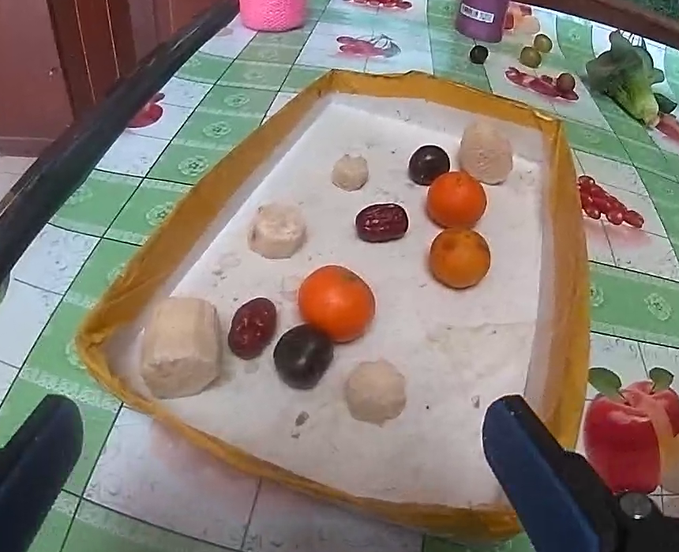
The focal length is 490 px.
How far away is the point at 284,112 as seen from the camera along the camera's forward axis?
1.012 ft

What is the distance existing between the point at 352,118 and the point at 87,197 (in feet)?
0.674

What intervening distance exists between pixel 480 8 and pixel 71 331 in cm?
56.1

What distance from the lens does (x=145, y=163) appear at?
0.308m

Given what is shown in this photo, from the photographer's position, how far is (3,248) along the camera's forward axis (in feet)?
0.760

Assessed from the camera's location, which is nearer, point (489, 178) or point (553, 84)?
point (489, 178)

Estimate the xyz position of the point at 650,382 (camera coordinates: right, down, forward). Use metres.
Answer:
(0.175, 0.060, 0.226)

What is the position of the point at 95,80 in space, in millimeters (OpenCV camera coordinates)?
(-779, -635, 1335)

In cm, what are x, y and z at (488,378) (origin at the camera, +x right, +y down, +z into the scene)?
(7.1, 4.9, 22.0)

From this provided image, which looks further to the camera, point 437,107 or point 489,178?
point 437,107

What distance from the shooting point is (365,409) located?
192 millimetres

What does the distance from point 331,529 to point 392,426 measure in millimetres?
51

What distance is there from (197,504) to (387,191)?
216 mm

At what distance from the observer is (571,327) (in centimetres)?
19.4

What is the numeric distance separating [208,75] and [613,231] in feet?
1.193

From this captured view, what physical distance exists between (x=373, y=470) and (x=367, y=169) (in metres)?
0.203

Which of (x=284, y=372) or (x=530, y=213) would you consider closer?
(x=284, y=372)

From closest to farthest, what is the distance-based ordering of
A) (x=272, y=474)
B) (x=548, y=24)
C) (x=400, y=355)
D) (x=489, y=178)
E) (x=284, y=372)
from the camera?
(x=272, y=474) < (x=284, y=372) < (x=400, y=355) < (x=489, y=178) < (x=548, y=24)

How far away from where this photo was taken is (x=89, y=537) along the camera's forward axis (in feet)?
0.494

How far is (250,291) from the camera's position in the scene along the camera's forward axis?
0.240 meters

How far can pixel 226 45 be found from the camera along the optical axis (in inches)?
17.84

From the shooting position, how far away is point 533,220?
0.997ft

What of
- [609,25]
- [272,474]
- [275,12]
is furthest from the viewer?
[609,25]
